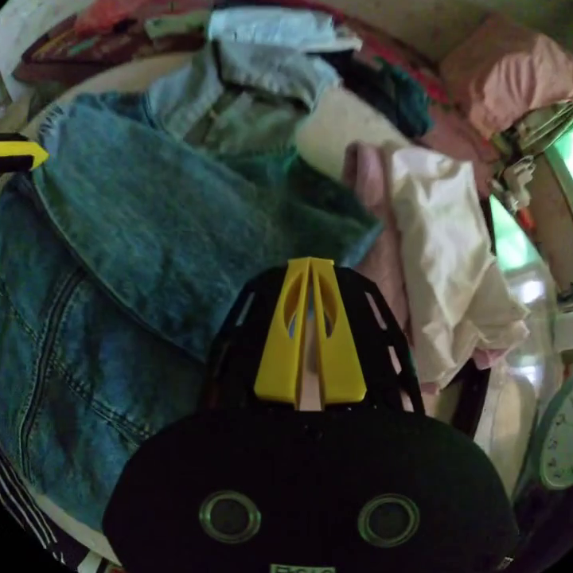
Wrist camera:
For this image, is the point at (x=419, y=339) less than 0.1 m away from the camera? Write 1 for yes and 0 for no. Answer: 0
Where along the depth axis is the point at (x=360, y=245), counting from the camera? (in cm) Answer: Approximately 22.0 cm
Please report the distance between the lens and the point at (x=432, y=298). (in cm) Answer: Approximately 21.0 cm
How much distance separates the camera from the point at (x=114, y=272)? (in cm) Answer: Approximately 19.0 cm
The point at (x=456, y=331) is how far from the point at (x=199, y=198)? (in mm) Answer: Approximately 350 mm
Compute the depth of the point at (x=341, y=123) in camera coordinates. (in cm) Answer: Approximately 35.5 cm
